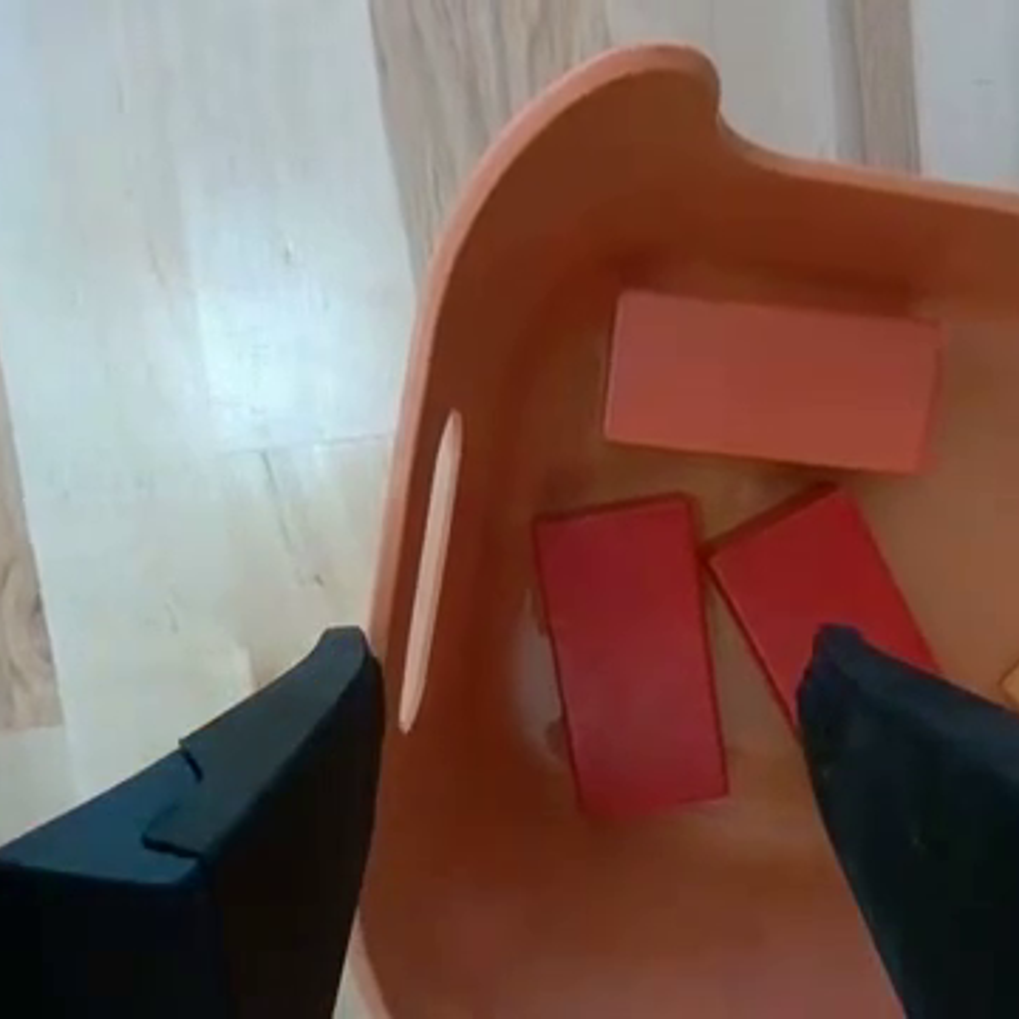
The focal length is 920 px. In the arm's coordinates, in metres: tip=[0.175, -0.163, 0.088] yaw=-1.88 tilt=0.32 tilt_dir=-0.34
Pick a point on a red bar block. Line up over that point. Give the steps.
Red bar block: at (618, 553)
Where the gripper would land: (551, 599)
Gap right in the picture ≈ 0.014 m
Gap up in the picture ≈ 0.010 m
Picture right, in the arm's axes = (cos(yaw), sin(yaw)) = (cos(-1.88), sin(-1.88)) = (-0.304, -0.953)
Picture up, in the arm's axes = (-sin(yaw), cos(yaw)) = (0.953, -0.304)
Move = gap right × picture right + gap up × picture up = 0.014 × (-0.304, -0.953) + 0.010 × (0.953, -0.304) = (0.005, -0.016) m
Goal = tip + move = (0.175, -0.163) + (0.005, -0.016) = (0.180, -0.179) m
Length of the move = √(0.005² + (-0.016)²) = 0.017 m
Lined up before the move (within 0.02 m)? 0.017 < 0.02, so yes
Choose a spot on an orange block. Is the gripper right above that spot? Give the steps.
Orange block: at (743, 380)
Where the gripper would land: (551, 599)
Gap right in the picture ≈ 0.037 m
Gap up in the picture ≈ 0.043 m
Picture right, in the arm's axes = (cos(yaw), sin(yaw)) = (cos(-1.88), sin(-1.88)) = (-0.304, -0.953)
Picture up, in the arm's axes = (-sin(yaw), cos(yaw)) = (0.953, -0.304)
Move = gap right × picture right + gap up × picture up = 0.037 × (-0.304, -0.953) + 0.043 × (0.953, -0.304) = (0.030, -0.048) m
Goal = tip + move = (0.175, -0.163) + (0.030, -0.048) = (0.205, -0.211) m
Length of the move = √(0.030² + (-0.048)²) = 0.057 m
Lined up (within 0.02 m)? 0.057 ≥ 0.02, so no
